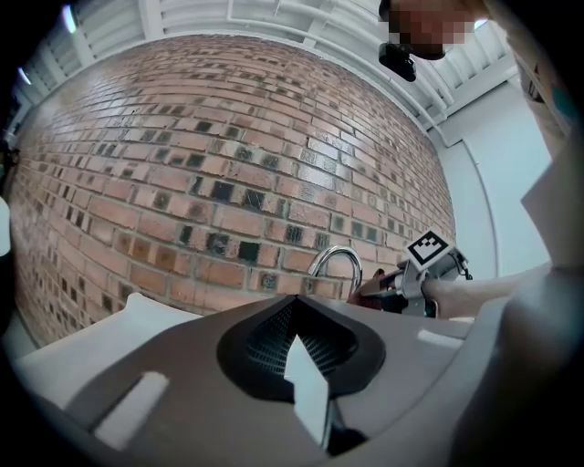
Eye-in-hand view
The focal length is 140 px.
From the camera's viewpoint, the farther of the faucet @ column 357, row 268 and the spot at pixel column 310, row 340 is the faucet @ column 357, row 268.
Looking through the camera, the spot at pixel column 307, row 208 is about 36 centimetres away.
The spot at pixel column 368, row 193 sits 44 centimetres from the camera.
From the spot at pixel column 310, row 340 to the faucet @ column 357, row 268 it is 25 centimetres.
